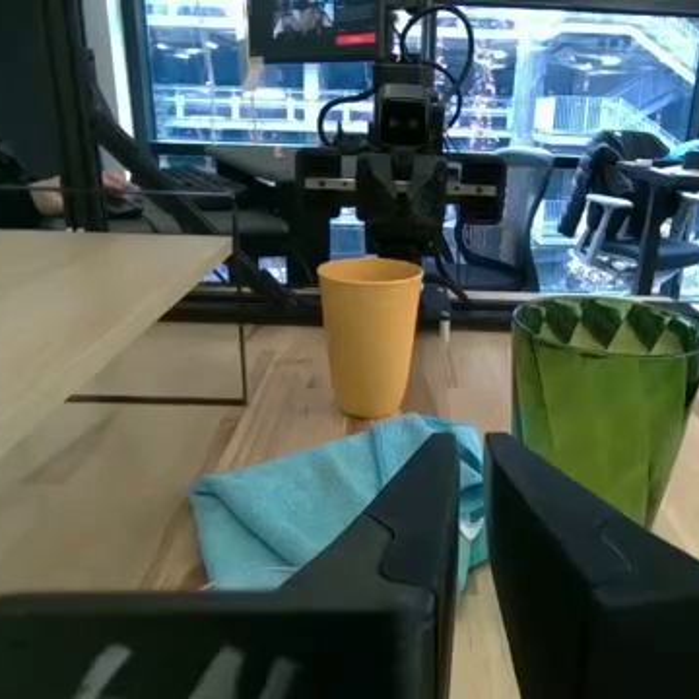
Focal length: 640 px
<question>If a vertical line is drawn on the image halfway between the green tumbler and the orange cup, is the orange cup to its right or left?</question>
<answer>Left.</answer>
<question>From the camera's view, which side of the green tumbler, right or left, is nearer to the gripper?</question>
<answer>Left.</answer>
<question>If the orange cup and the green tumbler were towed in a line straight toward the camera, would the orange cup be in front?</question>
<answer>No.</answer>
